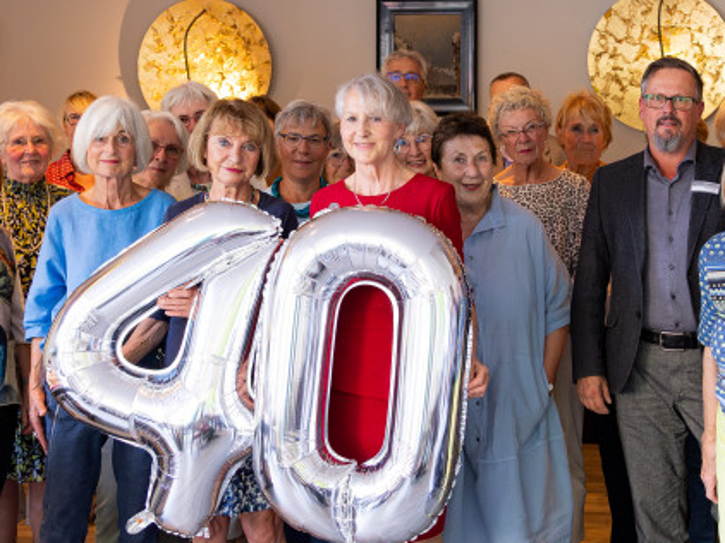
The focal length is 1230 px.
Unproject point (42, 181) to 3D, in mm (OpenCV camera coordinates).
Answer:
(-1028, -288, 4049)

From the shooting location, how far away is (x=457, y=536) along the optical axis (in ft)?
11.1

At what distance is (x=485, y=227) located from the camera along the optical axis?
3.38 metres

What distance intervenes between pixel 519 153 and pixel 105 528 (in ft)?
5.66

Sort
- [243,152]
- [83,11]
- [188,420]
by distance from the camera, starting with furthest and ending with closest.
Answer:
[83,11] > [243,152] > [188,420]

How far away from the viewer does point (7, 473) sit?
3693 millimetres

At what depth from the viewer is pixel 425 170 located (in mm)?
3754

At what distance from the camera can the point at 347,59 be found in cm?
819

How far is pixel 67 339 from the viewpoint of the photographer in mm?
2743

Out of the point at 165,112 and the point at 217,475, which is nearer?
the point at 217,475

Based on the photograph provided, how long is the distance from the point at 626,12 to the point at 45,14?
388cm

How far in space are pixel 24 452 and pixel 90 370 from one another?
1156 millimetres

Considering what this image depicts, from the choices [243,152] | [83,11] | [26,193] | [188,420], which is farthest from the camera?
[83,11]

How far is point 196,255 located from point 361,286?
0.39 m

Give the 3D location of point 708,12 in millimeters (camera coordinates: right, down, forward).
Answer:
(2154, -1611, 7573)

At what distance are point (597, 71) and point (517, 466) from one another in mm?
4869

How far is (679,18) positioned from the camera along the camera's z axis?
762 centimetres

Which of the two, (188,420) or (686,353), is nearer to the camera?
(188,420)

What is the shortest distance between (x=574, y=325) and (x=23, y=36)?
6.12m

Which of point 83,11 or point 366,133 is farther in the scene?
point 83,11

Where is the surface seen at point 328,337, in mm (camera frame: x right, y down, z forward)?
(-71, 142, 2633)

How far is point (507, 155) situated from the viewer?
4.03m

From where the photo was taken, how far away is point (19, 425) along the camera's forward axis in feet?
12.2
